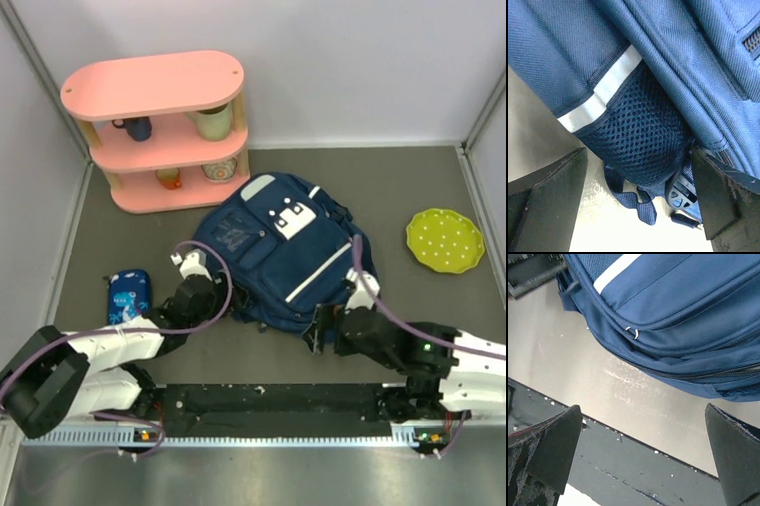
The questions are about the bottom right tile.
Is point x=518, y=438 located more distant from the camera compared to point x=740, y=377? (yes/no)
no
From the camera, how far is point x=631, y=284?
0.165 meters
depth check: point x=757, y=310 vs point x=603, y=475, which is farther
point x=603, y=475
Compute the depth of point x=747, y=376 in camera coordinates.
0.159 meters
Give me the depth of point x=683, y=346.
0.167 meters
In three-dimensional space, how far apart are point x=603, y=475 and point x=518, y=438?
0.235 meters
